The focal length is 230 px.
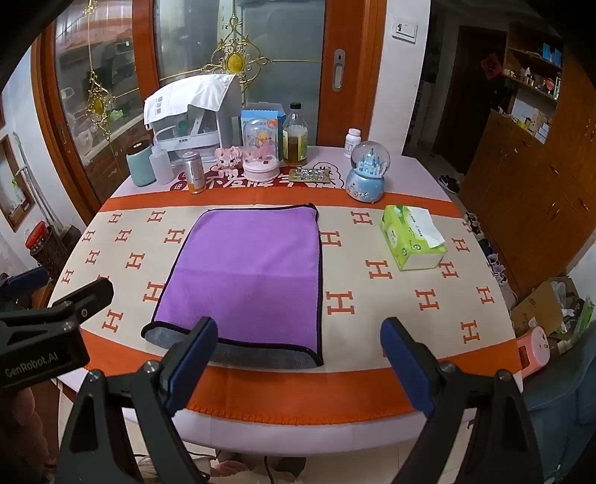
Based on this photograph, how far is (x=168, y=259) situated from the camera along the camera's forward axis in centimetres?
42.5

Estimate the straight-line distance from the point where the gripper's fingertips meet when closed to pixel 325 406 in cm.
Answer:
22.7

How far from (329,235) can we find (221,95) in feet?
1.660

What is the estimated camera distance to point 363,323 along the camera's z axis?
35.5 centimetres

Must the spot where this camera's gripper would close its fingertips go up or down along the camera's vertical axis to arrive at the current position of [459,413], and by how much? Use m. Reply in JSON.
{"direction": "down", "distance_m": 0.018}

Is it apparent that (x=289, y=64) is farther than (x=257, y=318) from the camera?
Yes

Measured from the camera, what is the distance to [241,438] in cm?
23.2

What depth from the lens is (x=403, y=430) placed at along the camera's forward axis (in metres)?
0.236

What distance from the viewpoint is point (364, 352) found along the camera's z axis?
0.323 metres

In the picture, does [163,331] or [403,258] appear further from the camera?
[403,258]

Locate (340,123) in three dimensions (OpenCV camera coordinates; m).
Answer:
(0.152, -0.489, 0.729)

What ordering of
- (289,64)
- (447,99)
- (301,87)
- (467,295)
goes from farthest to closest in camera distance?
(447,99) > (301,87) > (289,64) > (467,295)

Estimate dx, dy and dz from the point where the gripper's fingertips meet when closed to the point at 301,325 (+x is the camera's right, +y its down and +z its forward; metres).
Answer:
(0.002, 0.073, 0.218)

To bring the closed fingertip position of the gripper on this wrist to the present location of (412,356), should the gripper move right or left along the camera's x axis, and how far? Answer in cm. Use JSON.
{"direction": "right", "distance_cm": 4.8}

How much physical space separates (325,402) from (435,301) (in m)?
0.277

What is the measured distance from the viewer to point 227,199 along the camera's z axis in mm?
553

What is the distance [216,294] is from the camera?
0.376 m

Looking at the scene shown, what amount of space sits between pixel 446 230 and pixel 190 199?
2.258 feet

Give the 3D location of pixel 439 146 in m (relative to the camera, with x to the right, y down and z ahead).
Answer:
(2.075, -1.614, 2.626)

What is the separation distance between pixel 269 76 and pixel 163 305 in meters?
0.767

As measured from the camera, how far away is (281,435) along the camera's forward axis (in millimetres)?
240

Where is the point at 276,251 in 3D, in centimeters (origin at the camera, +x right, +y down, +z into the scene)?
(-4.3, -0.9, 43.9)

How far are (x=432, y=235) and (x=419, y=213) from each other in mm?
66

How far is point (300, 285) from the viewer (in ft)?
1.293

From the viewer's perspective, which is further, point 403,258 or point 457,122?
point 457,122

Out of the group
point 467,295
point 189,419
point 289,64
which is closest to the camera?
point 189,419

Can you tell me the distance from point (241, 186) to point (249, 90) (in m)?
0.406
